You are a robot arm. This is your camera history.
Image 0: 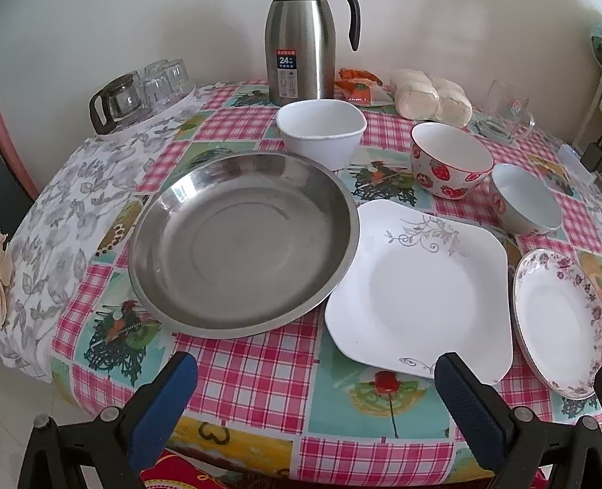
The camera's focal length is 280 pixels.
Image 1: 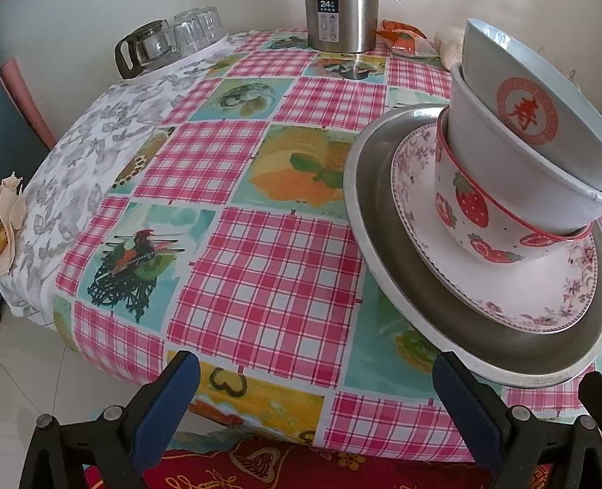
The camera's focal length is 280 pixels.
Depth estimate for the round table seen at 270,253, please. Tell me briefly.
About 20.9 cm.
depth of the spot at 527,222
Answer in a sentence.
Its depth is about 9.6 cm.
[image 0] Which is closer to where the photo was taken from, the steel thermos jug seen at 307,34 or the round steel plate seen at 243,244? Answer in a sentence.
That's the round steel plate.
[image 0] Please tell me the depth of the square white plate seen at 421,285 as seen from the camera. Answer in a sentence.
The depth is 24.2 cm.
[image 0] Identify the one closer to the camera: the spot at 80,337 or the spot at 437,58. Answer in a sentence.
The nearer one is the spot at 80,337.
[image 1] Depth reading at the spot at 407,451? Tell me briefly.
Around 13.5 cm.
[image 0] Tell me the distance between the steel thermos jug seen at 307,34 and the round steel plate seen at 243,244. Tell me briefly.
Best guess: 36.8 cm.
